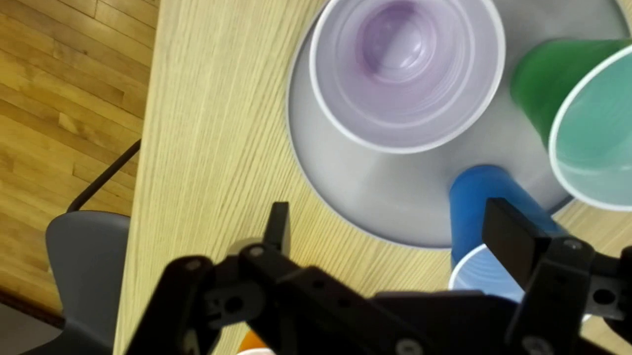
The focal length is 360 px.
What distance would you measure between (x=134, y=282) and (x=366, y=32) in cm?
40.3

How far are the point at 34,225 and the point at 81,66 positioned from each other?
0.775 meters

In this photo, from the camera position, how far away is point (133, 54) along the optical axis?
3.601ft

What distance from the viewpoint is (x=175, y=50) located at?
0.320 metres

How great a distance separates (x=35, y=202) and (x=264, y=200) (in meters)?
1.502

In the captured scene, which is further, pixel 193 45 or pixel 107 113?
pixel 107 113

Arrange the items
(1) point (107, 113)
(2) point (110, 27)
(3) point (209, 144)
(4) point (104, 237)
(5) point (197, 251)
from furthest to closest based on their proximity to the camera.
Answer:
(1) point (107, 113) → (2) point (110, 27) → (4) point (104, 237) → (5) point (197, 251) → (3) point (209, 144)

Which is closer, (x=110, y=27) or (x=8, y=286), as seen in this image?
(x=110, y=27)

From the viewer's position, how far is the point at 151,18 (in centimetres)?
104.5

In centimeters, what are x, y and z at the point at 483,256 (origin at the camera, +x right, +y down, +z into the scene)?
(11.3, 5.4, 24.8)

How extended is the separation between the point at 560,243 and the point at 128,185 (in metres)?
1.422

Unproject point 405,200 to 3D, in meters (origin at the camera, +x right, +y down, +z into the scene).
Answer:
(0.084, 0.022, 0.348)

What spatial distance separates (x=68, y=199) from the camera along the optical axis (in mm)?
1400

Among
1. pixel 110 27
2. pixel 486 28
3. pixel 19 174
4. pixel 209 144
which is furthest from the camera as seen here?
pixel 19 174

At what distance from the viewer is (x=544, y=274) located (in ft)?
0.315

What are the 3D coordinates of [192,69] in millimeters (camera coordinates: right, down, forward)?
(-113, -97, 325)

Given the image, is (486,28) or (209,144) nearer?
(486,28)

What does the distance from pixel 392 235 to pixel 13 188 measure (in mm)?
1645

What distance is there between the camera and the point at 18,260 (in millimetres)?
1594

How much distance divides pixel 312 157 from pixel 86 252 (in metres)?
0.725

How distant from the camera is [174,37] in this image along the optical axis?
0.315m

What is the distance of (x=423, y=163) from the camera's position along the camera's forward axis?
330 millimetres

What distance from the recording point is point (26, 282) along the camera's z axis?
5.420 feet
